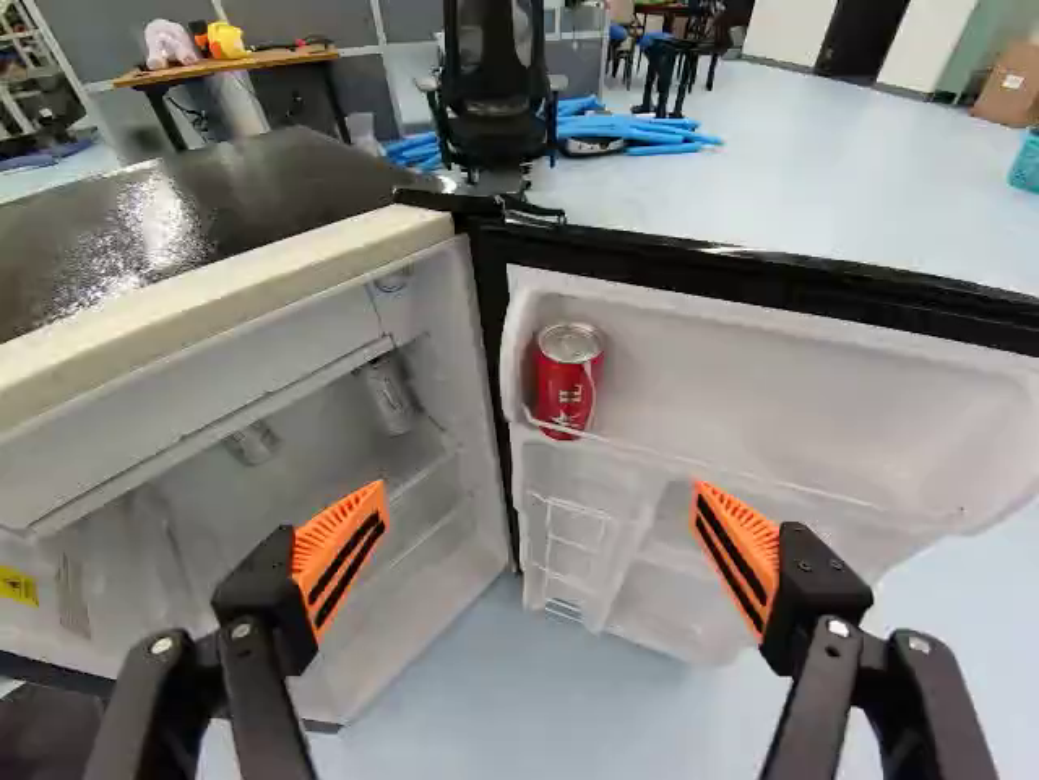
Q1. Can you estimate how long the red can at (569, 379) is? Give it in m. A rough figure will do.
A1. 0.11 metres

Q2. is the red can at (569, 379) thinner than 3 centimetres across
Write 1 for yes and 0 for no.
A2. 0

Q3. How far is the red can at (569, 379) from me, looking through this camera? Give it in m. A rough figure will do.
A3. 0.31 metres

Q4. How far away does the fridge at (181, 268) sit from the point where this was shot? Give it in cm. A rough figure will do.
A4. 26 centimetres

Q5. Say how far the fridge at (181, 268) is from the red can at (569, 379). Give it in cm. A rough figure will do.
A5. 28 centimetres

